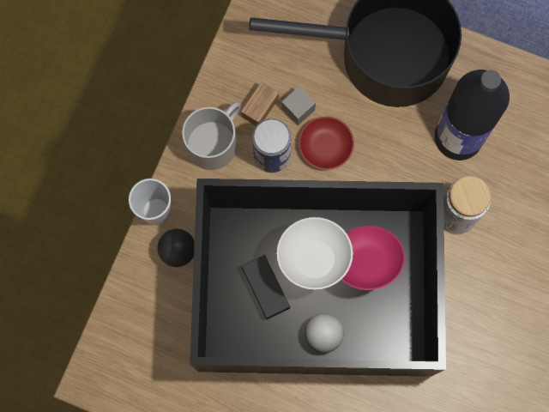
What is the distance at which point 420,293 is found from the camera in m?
1.88

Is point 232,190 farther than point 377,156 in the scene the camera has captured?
No

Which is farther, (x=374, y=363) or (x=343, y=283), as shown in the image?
(x=343, y=283)

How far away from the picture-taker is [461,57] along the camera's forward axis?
6.497 feet

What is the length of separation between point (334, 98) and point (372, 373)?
0.50 metres

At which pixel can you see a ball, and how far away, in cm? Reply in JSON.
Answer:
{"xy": [324, 333], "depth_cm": 180.3}

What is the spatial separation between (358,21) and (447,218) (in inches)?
16.20

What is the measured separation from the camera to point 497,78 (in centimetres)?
164.4

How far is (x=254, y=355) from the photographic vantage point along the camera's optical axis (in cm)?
186.2

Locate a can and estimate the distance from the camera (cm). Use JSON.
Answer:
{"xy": [271, 145], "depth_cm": 182.0}

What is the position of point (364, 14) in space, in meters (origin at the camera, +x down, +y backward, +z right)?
(-0.350, -1.977, 0.165)

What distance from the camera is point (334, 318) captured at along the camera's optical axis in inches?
71.74

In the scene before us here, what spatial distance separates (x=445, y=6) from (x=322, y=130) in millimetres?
307

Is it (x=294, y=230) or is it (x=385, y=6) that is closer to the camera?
(x=294, y=230)

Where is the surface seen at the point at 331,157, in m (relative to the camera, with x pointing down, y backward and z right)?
(-0.087, -1.937, 0.102)

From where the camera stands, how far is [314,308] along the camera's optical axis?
73.96 inches

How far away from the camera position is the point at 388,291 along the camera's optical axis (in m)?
1.88

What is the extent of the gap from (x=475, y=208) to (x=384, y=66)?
0.35 meters

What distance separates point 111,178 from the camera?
2901mm
